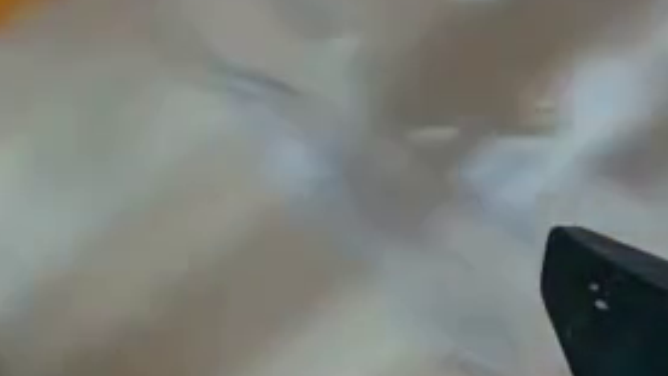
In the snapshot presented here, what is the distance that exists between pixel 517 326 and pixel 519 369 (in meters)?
0.015

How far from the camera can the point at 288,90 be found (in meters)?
0.247

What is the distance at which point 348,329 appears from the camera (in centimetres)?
26.5

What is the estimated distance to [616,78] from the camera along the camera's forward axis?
0.239m

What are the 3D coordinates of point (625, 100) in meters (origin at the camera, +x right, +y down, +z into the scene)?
(0.082, -0.026, 0.240)

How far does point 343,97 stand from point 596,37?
7.4 centimetres

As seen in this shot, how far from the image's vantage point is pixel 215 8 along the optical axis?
0.795ft

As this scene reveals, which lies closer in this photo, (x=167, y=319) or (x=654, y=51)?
(x=654, y=51)

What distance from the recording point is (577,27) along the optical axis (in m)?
0.236

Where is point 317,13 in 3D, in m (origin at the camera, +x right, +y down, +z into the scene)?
(-0.006, -0.054, 0.241)

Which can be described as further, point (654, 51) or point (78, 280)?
point (78, 280)

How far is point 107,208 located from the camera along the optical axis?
0.861 feet

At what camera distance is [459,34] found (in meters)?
0.239

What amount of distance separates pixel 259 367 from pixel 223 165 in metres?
0.071

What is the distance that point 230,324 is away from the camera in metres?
0.268

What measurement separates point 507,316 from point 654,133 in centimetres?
6.9

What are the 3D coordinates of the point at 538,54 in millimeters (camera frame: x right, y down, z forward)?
(58, -39, 239)

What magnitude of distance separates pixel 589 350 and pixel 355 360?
0.549ft

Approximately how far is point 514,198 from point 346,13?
0.076 m

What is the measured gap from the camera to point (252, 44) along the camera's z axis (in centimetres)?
24.4
